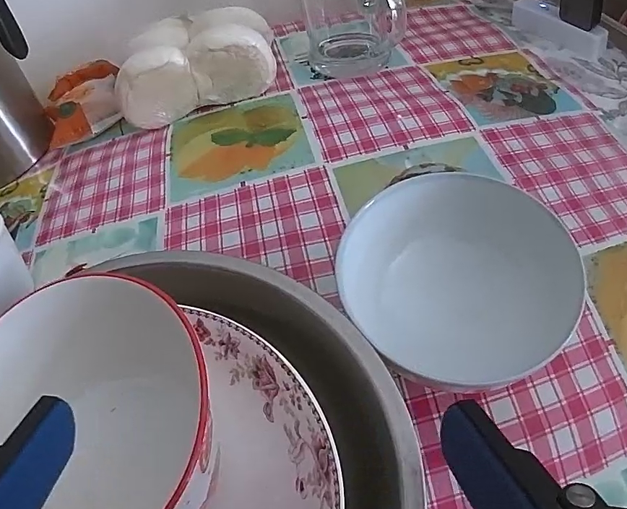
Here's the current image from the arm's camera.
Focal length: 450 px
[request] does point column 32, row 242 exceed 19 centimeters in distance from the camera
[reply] Yes
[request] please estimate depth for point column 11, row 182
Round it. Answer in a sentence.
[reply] By my estimate, point column 11, row 182 is 39 centimeters from the camera.
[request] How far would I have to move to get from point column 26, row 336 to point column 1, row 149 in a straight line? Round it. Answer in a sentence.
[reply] The Euclidean distance from point column 26, row 336 to point column 1, row 149 measures 33 centimeters.
